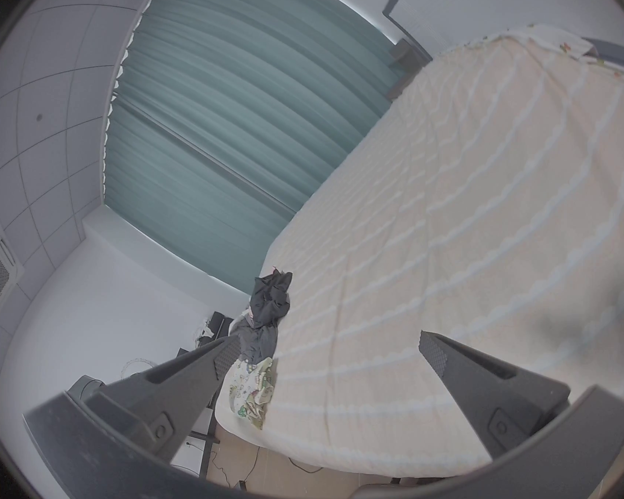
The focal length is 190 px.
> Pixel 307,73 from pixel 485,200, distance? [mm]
About 1579 millimetres.
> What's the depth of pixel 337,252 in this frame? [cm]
About 60.7 centimetres.
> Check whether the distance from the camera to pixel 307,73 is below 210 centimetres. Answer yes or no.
Yes.
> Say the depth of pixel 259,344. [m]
About 0.624 metres.
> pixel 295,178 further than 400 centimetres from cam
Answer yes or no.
No.
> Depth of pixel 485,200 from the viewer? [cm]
About 23.4 centimetres.
